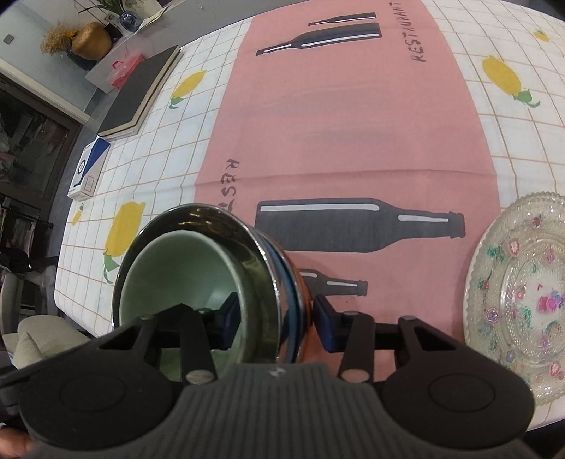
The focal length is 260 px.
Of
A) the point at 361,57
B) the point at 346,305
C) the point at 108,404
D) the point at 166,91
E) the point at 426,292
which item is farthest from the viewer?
the point at 166,91

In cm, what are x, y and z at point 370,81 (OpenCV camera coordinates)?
(9.9, -16.7, 23.4)

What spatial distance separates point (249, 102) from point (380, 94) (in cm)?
15.7

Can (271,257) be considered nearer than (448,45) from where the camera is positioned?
Yes

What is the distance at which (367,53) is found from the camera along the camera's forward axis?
0.246m

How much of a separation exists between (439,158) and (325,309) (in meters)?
0.170

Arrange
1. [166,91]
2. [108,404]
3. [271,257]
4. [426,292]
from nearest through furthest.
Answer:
[108,404]
[271,257]
[426,292]
[166,91]

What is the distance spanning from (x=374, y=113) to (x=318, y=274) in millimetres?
161

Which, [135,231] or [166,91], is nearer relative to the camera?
[135,231]

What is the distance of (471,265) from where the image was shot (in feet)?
0.486

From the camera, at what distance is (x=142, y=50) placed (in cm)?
135.9

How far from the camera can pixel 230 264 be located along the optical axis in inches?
4.50

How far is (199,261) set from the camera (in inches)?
5.80

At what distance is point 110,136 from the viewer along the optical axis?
42.7 centimetres

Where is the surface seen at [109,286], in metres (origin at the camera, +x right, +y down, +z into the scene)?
(-0.239, 0.069, 0.317)

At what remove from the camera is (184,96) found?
366 millimetres

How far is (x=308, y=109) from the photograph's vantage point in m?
0.255

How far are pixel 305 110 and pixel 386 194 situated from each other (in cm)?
12.8

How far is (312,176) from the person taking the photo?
23.2 centimetres

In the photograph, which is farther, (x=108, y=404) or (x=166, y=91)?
(x=166, y=91)

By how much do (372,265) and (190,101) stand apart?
0.348m

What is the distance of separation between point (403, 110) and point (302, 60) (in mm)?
153

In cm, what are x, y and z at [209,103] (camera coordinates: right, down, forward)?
(-9.7, -18.8, 33.0)
